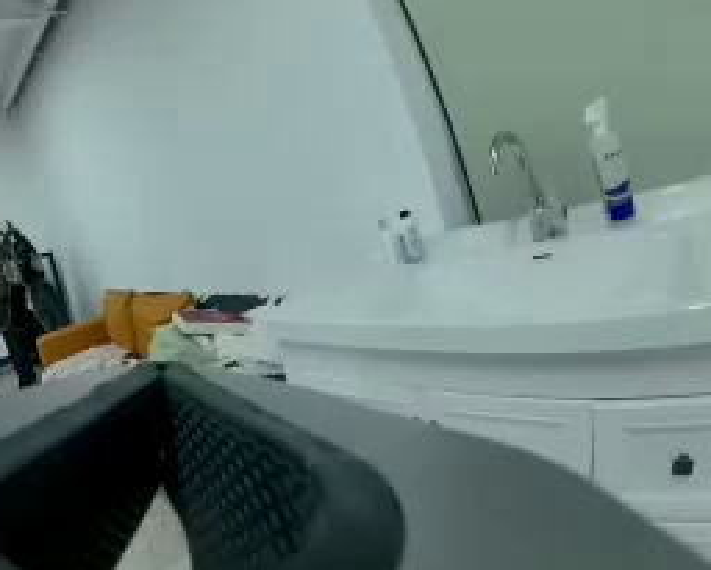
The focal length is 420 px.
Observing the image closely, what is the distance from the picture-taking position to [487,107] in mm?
1163

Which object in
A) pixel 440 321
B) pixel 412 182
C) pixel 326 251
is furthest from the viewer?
pixel 326 251

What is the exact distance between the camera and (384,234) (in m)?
1.201

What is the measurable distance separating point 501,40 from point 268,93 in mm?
745

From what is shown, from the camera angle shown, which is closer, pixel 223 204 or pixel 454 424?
pixel 454 424

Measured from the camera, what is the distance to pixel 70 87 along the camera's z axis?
6.922 ft

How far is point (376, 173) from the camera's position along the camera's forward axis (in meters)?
1.237

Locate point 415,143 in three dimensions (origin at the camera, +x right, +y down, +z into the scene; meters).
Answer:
(0.174, -0.365, 1.137)

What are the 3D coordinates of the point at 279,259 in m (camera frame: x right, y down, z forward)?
(-0.278, -0.088, 1.594)

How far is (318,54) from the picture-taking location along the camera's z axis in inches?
45.73

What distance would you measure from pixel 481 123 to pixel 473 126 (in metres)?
0.026

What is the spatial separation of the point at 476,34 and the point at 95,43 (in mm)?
2026

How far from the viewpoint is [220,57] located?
4.435ft

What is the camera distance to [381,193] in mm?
1254

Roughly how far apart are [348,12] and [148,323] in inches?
65.63

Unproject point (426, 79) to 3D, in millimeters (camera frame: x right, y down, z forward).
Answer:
(242, -583, 1206)

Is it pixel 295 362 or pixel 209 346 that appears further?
pixel 209 346

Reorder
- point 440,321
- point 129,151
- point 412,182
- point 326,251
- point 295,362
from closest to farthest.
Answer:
point 440,321 < point 295,362 < point 412,182 < point 326,251 < point 129,151

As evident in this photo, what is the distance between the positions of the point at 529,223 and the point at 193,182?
1342mm

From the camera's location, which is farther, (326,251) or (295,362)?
(326,251)

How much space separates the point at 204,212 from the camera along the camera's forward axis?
69.15 inches

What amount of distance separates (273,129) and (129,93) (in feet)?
3.423

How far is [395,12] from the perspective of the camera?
1.128m
